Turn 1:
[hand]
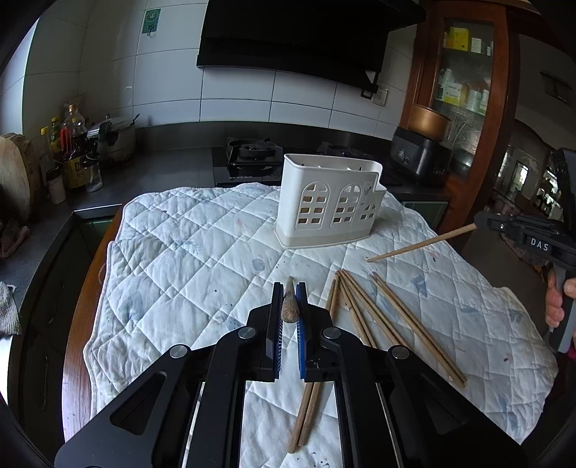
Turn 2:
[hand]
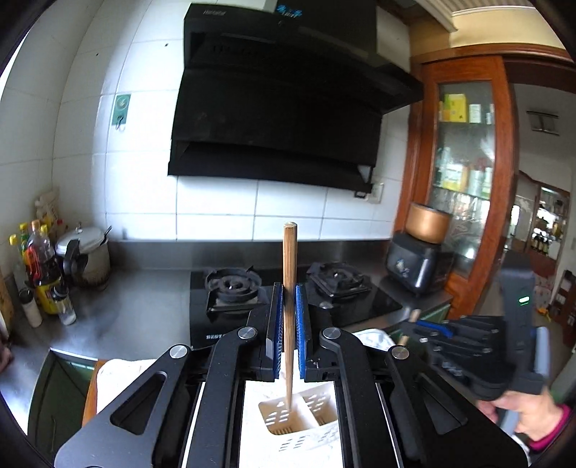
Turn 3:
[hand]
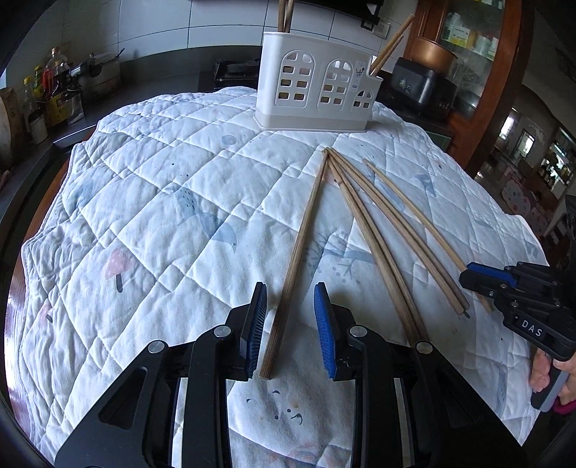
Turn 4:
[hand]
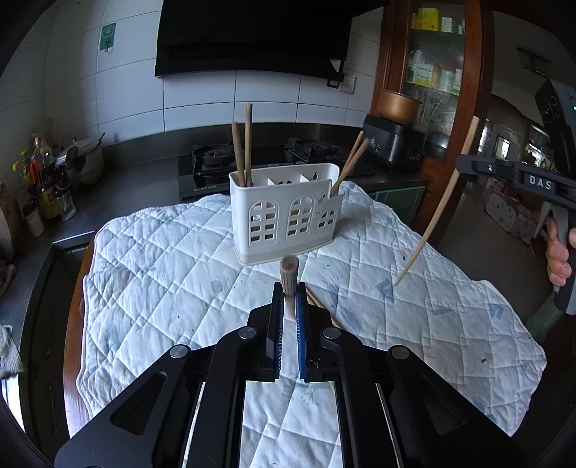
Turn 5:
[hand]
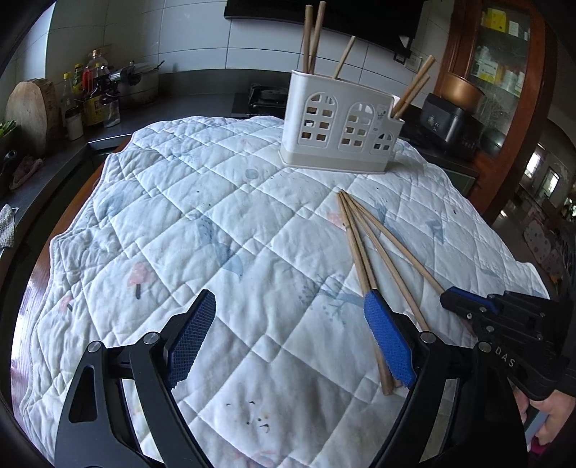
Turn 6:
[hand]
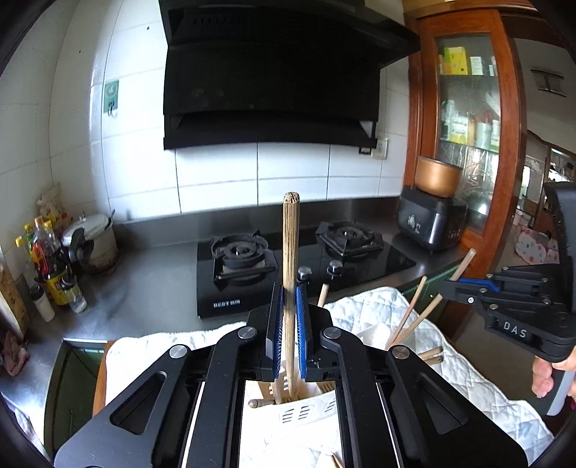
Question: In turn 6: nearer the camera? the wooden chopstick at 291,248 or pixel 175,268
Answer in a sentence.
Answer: Measured from the camera, the closer of the wooden chopstick at 291,248 and pixel 175,268 is the wooden chopstick at 291,248.

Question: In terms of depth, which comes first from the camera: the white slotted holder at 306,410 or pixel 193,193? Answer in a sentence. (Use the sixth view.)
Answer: For the white slotted holder at 306,410 versus pixel 193,193, closer to the camera is the white slotted holder at 306,410.

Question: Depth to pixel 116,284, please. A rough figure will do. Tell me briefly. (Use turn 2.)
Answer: The depth of pixel 116,284 is 25 inches.

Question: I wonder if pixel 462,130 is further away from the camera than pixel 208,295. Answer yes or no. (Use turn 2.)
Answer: yes

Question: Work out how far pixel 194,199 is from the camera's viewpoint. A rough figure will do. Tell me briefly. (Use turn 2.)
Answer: The camera depth at pixel 194,199 is 33 inches.

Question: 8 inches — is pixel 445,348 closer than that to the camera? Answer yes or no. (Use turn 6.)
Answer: no

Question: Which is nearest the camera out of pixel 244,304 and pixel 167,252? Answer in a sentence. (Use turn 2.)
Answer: Checking pixel 244,304 against pixel 167,252, the one with less depth is pixel 244,304.

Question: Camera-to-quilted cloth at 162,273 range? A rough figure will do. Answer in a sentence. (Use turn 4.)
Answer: The camera depth at the quilted cloth at 162,273 is 13 inches.

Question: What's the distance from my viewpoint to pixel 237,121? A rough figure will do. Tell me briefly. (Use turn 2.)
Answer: Along the camera's viewing axis, pixel 237,121 is 28 inches out.

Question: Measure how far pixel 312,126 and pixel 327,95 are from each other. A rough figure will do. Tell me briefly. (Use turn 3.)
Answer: The estimated distance from pixel 327,95 to pixel 312,126 is 2 inches.

